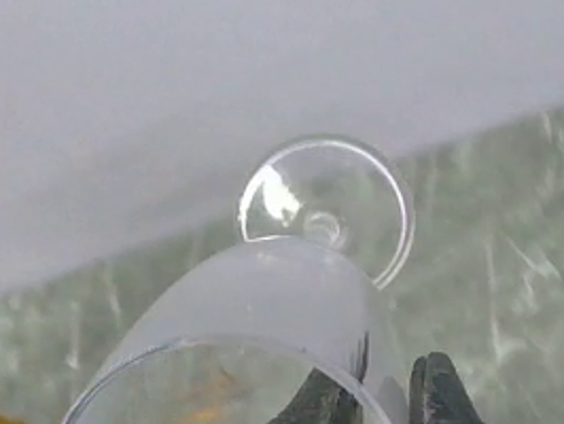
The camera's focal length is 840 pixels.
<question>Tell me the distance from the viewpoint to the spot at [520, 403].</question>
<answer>0.555 meters</answer>
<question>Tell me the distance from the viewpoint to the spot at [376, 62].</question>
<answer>0.613 meters</answer>
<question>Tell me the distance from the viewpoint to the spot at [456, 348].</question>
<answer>0.596 meters</answer>
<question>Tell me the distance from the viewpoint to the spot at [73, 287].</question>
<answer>0.778 meters</answer>
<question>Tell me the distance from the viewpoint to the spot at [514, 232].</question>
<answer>0.628 meters</answer>
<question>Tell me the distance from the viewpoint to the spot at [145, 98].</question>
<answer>0.626 meters</answer>
